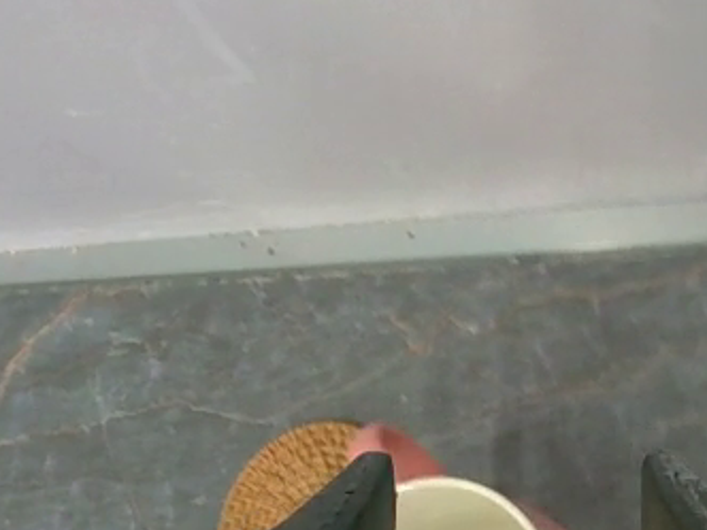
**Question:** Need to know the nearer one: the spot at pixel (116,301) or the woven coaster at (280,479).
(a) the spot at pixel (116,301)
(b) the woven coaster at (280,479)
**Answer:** b

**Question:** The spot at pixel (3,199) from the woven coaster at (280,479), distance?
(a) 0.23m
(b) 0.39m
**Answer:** a

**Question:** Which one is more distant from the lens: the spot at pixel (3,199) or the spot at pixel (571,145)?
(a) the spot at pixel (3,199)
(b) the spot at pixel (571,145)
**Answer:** a

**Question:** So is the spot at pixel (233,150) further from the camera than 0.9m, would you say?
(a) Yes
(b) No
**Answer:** b

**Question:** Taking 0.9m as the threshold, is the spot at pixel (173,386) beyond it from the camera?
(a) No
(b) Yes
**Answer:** a

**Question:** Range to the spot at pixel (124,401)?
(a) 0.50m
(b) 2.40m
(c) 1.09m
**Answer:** a

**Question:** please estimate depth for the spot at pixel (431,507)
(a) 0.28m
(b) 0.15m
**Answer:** a

